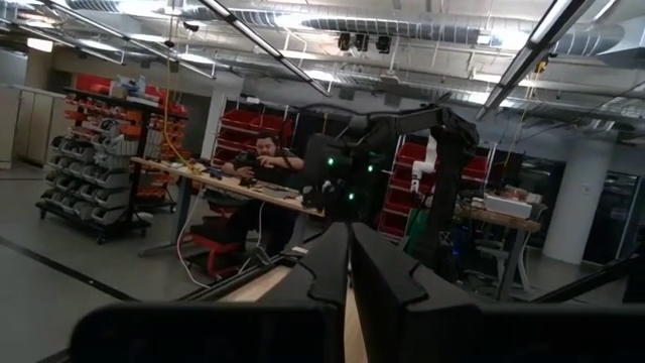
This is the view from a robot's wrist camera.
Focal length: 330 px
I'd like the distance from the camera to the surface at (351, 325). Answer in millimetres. 566 mm
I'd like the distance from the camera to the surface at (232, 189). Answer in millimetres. 2495 mm
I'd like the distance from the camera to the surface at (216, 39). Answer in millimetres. 4875 mm
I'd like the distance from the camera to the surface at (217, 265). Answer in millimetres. 2771 mm
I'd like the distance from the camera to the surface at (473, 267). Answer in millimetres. 2708 mm
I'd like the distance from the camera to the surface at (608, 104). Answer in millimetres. 3987 mm
